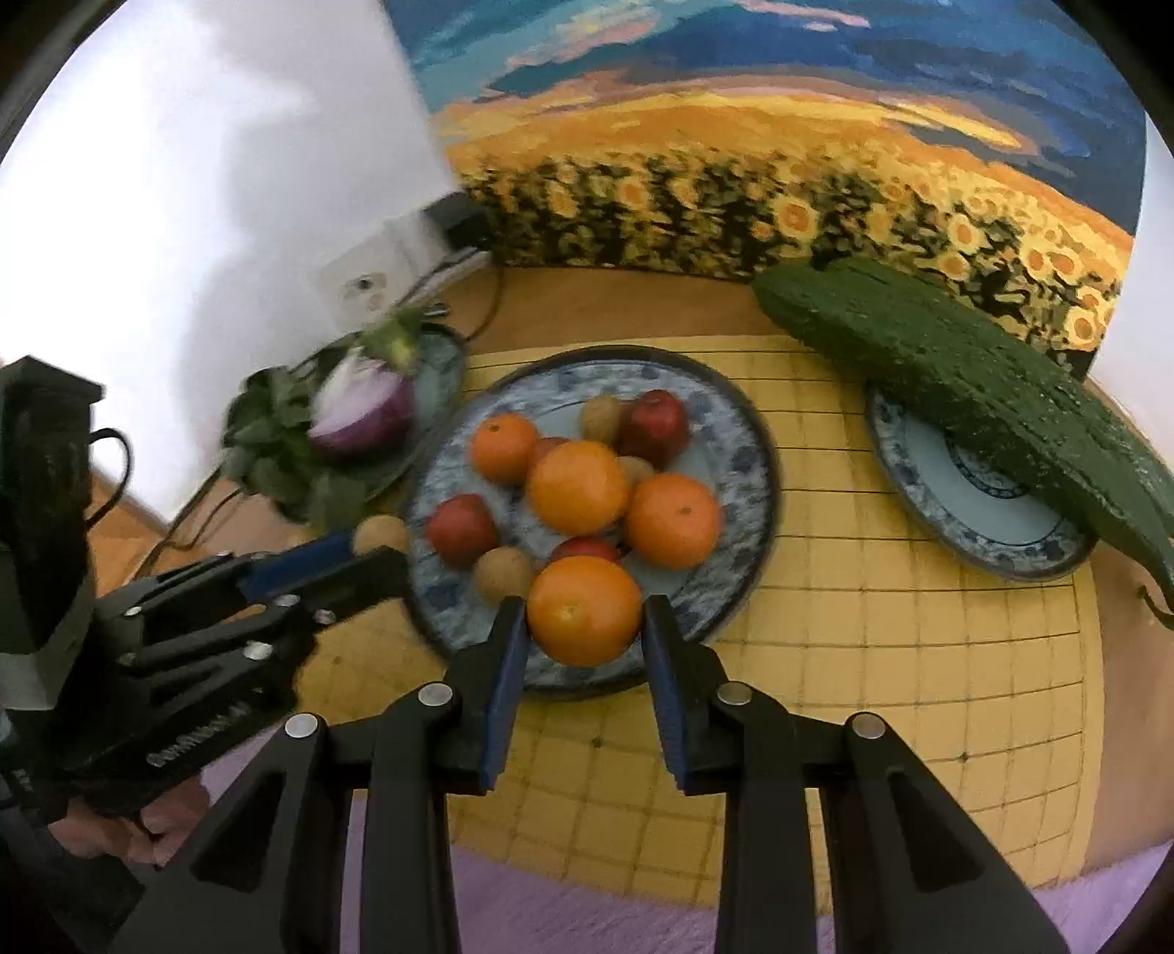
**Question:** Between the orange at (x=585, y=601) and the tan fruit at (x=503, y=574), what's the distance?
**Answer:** 0.068 metres

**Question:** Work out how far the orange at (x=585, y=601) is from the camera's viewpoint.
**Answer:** 0.108 metres

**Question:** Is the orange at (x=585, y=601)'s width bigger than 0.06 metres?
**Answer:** no

